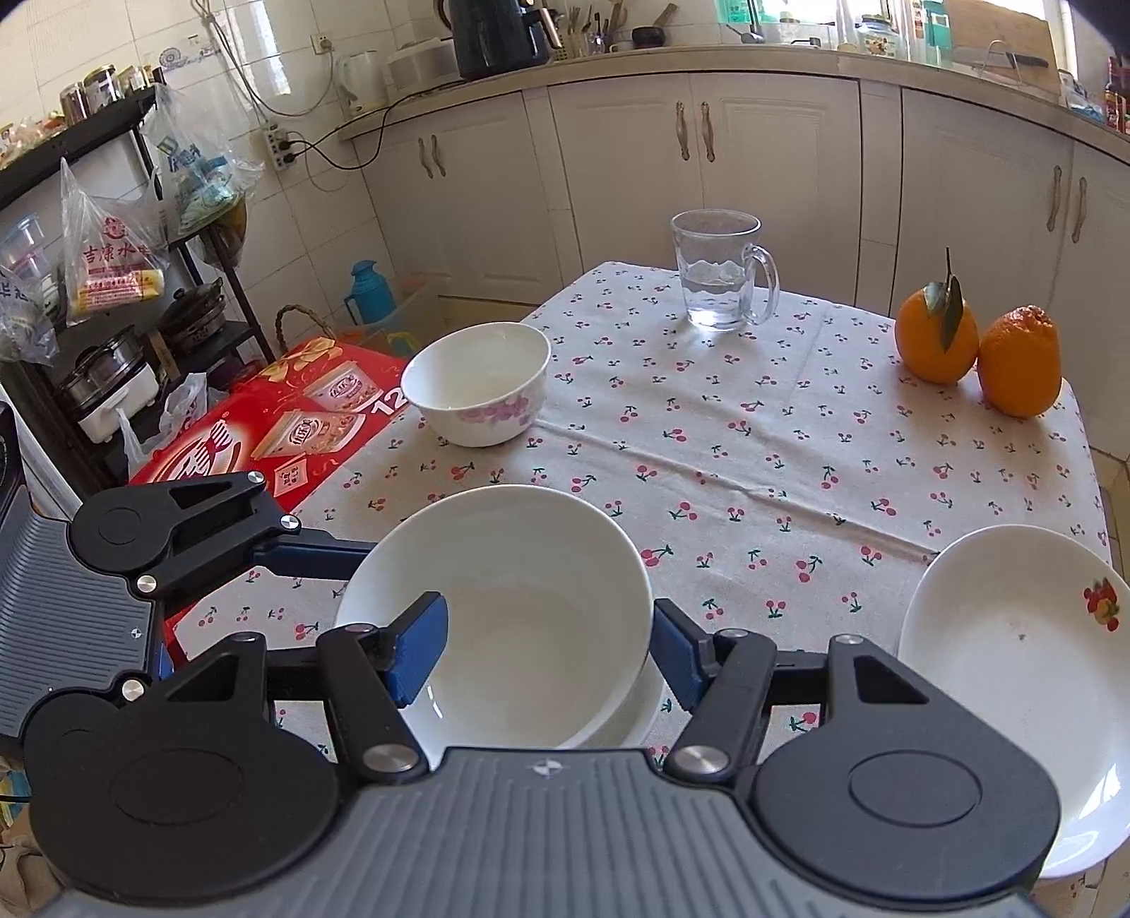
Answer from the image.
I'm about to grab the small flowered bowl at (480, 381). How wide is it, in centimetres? 10.1 cm
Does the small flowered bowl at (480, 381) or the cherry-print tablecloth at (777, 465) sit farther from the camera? The small flowered bowl
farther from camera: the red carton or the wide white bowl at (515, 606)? The red carton
